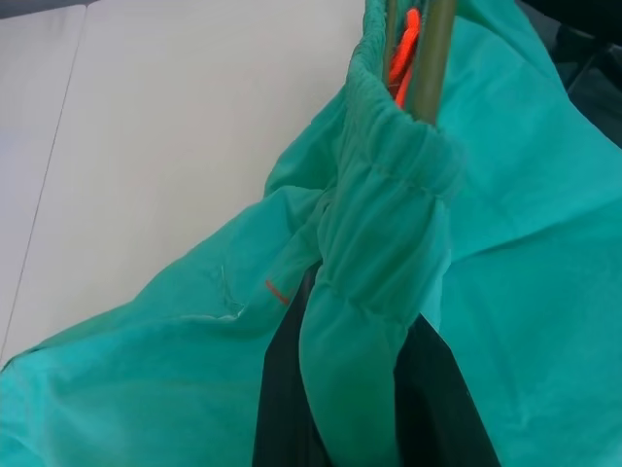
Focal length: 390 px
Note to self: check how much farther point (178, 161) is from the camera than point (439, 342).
It's 23.1 centimeters deeper.
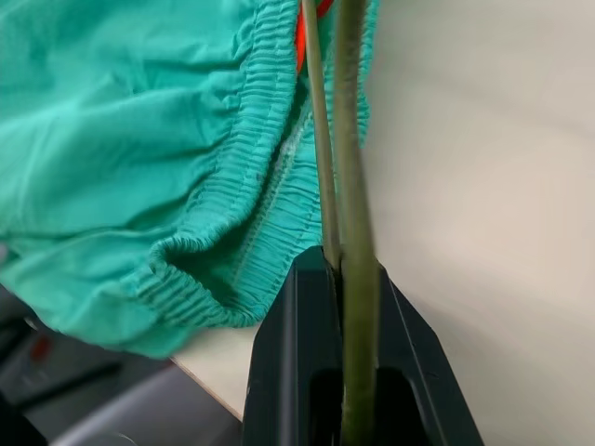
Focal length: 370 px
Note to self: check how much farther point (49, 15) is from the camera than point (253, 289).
It's 2.9 centimeters deeper.
